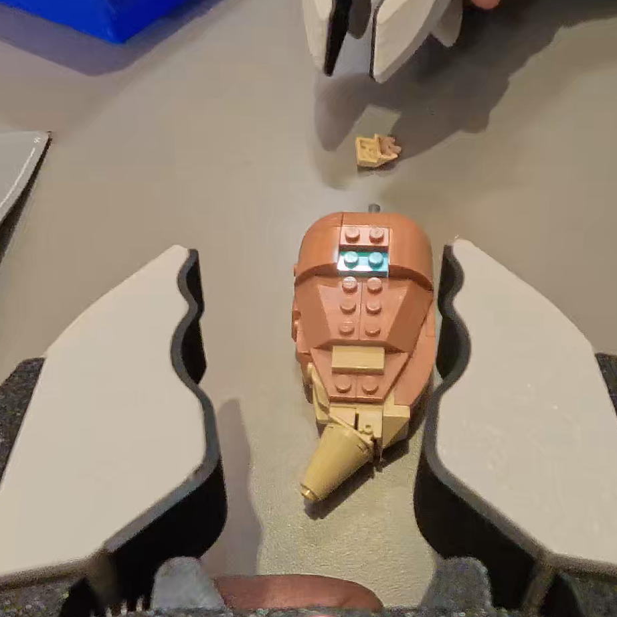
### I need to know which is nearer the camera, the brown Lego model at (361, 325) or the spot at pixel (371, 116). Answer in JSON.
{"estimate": "brown Lego model at (361, 325)"}

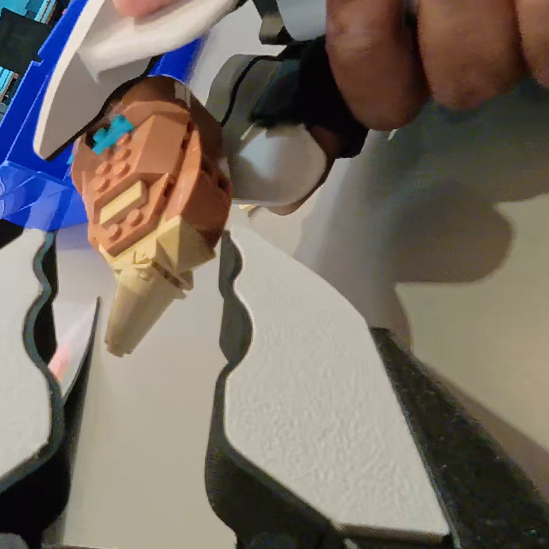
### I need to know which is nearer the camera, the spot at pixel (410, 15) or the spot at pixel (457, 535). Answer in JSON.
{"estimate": "spot at pixel (457, 535)"}

